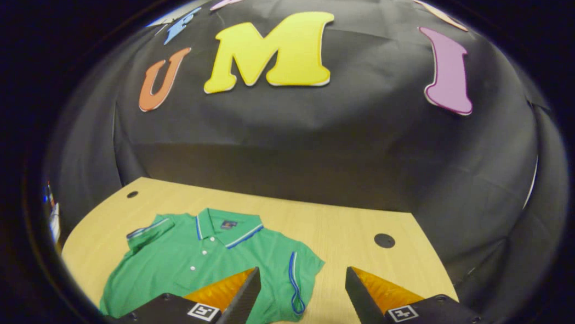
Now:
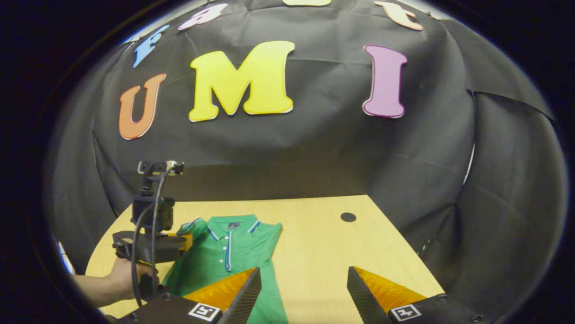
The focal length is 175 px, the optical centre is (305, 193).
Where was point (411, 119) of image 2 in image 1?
[477, 123]
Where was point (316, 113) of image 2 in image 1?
[361, 90]
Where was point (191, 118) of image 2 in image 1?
[206, 89]
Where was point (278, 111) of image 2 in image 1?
[310, 83]
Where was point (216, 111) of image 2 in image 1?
[234, 81]
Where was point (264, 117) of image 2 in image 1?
[291, 90]
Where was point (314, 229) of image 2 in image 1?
[332, 252]
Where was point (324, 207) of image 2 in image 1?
[355, 220]
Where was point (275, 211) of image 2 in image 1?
[289, 215]
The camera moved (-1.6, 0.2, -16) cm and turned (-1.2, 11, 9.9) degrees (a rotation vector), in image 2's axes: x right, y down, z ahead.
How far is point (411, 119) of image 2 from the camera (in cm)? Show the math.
In image 1: (477, 123)
Lens distortion: too large to triangulate
Estimated depth: about 46.4 cm
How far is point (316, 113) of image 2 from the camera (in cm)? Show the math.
In image 1: (361, 90)
Lens distortion: too large to triangulate
Estimated depth: about 46.2 cm
